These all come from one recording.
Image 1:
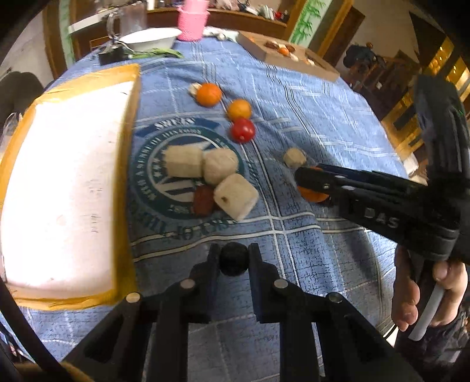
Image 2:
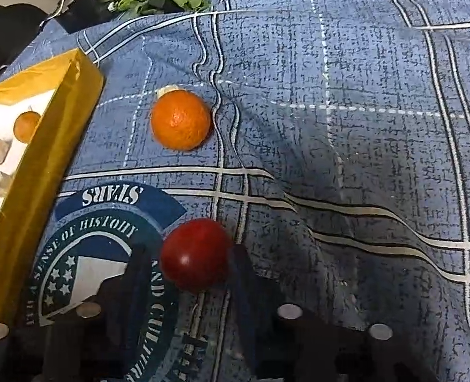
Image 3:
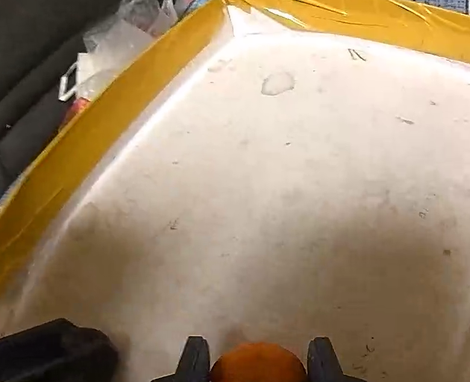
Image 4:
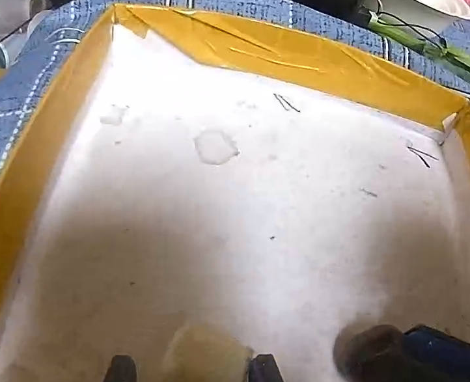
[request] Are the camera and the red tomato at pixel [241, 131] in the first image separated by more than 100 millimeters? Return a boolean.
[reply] True
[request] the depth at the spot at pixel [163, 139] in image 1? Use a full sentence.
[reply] Seen from the camera, the spot at pixel [163, 139] in image 1 lies at a depth of 186 millimeters.
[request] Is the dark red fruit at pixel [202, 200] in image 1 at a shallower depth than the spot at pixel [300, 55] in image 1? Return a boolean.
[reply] True
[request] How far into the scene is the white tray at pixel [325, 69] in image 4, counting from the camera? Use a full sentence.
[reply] The camera sees the white tray at pixel [325, 69] in image 4 at a depth of 228 millimeters.
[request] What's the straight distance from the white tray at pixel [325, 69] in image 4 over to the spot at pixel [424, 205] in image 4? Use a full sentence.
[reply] A straight line from the white tray at pixel [325, 69] in image 4 to the spot at pixel [424, 205] in image 4 would be 96 millimeters long.
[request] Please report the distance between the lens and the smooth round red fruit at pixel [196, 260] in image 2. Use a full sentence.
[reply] Seen from the camera, the smooth round red fruit at pixel [196, 260] in image 2 lies at a depth of 121 millimeters.
